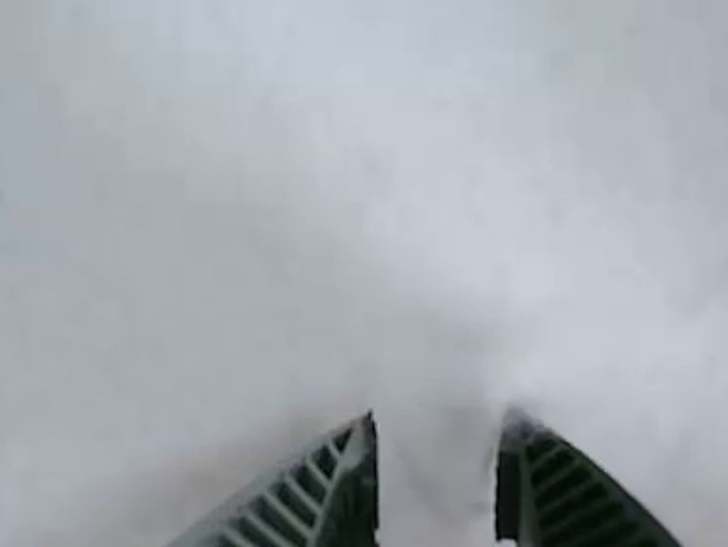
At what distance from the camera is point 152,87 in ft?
0.445

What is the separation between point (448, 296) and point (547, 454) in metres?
0.032

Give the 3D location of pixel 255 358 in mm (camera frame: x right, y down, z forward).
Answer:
(-17, 14, 137)

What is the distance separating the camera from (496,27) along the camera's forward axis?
0.131m

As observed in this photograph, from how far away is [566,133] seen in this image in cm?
13.1

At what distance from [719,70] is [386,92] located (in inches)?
2.03

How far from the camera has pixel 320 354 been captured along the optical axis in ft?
0.447

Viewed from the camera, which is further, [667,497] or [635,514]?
[667,497]

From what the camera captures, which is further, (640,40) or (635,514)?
(640,40)

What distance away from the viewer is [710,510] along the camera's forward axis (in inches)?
5.21

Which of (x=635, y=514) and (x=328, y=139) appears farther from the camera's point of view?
(x=328, y=139)

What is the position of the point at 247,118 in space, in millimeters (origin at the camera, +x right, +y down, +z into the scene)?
(-18, -24, 135)

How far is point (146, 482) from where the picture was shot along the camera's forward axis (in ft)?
0.457

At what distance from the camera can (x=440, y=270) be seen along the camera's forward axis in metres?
0.134

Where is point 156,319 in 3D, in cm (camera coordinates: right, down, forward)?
(-3.3, 0.7, 13.8)

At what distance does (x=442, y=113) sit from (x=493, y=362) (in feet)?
0.132

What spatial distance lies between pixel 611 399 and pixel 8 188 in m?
0.101

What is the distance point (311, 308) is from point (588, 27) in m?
0.062

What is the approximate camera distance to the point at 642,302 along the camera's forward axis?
0.131 m

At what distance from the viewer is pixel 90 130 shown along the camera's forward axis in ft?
0.449
